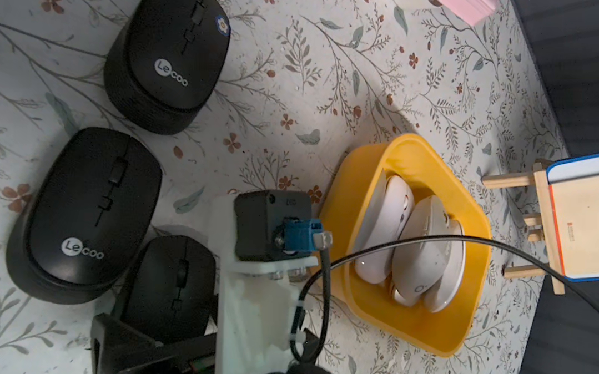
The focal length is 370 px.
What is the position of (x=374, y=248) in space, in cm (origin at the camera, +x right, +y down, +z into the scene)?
(7.1, 5.4, 34.2)

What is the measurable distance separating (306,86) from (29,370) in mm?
266

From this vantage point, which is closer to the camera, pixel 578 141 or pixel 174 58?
pixel 174 58

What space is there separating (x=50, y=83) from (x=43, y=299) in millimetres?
112

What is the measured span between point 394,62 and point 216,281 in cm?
28.3

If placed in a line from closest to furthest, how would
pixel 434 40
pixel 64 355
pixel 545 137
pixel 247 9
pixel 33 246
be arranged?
pixel 33 246, pixel 64 355, pixel 247 9, pixel 434 40, pixel 545 137

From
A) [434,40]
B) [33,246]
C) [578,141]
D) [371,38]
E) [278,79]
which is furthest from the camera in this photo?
[578,141]

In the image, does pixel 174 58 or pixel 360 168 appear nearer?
pixel 174 58

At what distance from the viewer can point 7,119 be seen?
0.214 metres

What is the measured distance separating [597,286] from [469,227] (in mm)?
508

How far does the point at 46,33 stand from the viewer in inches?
8.79

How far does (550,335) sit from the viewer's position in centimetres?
72.5

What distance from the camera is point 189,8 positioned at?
0.808ft

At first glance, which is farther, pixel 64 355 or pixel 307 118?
pixel 307 118

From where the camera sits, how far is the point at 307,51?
33.2cm

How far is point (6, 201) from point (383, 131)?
31.5 centimetres

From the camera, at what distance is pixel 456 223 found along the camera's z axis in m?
0.430

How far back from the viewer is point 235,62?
0.292m

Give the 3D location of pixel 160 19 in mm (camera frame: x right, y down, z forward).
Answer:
(-80, -92, 233)

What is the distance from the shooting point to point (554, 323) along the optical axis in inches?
28.85

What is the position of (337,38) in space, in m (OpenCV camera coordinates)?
(0.037, -0.128, 0.352)

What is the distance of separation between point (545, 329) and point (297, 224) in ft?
2.678

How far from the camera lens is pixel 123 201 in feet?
0.737
